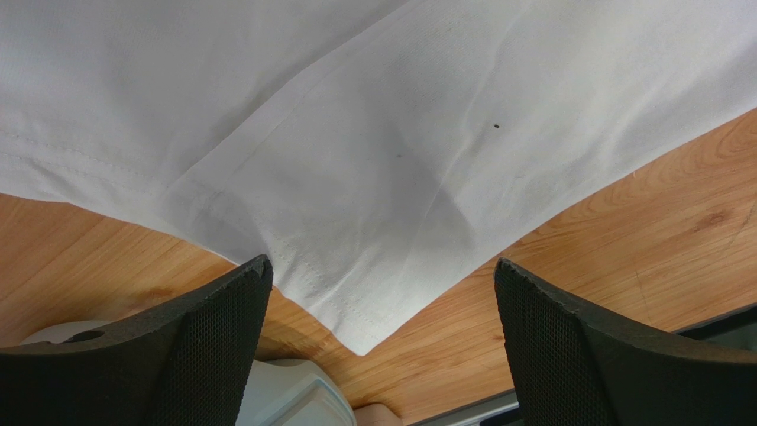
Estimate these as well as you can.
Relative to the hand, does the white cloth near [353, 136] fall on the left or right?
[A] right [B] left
B
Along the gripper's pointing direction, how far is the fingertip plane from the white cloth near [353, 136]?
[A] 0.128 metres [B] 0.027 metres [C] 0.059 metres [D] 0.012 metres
B
